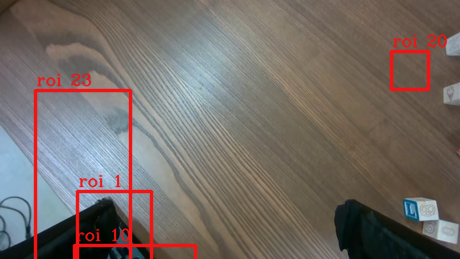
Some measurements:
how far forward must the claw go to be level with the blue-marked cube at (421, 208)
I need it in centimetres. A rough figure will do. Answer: about 20 cm
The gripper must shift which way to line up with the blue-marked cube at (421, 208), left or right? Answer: right
